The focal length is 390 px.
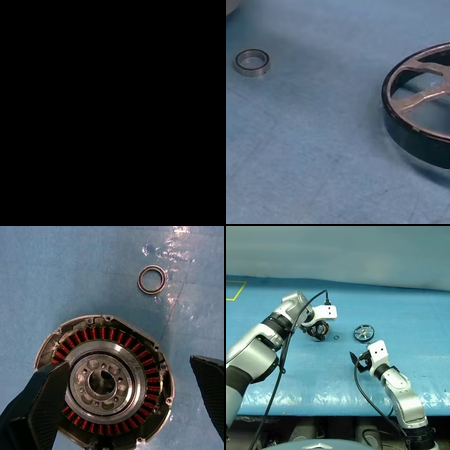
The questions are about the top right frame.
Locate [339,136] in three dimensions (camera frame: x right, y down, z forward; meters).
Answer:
(0.001, 0.012, 0.189)

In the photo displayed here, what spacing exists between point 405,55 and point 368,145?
7.2 cm

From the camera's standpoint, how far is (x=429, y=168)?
181 millimetres

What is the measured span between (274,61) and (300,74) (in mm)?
18

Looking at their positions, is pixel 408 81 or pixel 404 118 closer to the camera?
pixel 404 118

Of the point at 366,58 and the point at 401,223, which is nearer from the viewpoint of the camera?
the point at 401,223

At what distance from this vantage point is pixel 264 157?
0.177m

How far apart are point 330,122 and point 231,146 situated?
0.051 meters

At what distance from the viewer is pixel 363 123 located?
0.643 ft

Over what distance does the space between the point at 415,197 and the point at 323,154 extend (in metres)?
0.044

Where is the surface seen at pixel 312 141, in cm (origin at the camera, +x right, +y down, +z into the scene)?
(-1.2, 1.4, 18.6)

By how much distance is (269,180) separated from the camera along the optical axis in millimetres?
169

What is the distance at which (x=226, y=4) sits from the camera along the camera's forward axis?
234 mm

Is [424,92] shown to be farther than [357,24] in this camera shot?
No

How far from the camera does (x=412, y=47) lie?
241 mm

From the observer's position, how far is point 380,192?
170mm

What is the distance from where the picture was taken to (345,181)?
0.565 ft

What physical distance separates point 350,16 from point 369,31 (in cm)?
1.9

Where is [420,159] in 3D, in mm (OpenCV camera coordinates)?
(36, 21, 176)

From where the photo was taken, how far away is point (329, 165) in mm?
177

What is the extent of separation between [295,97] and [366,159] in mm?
52
